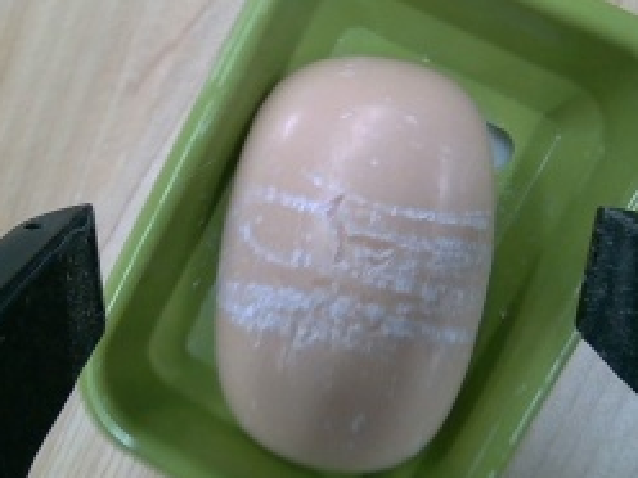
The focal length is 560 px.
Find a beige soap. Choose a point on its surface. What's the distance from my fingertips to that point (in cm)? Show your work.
Where the fingertips would meet: pixel (333, 233), depth ~ 11.2 cm
Beige soap: pixel (356, 263), depth ~ 11.0 cm
Ahead = object depth - fingertip depth = 11.0 - 11.2 = -0.2 cm
Right of the fingertips ~ 0.4 cm
Down from the fingertips ~ 0.6 cm
Straight-line distance = sqrt(ahead**2 + right**2 + down**2) = sqrt((-0.2)**2 + 0.4**2 + 0.6**2) = 0.7 cm
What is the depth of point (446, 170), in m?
0.11
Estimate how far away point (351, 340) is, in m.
0.11
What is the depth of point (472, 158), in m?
0.11
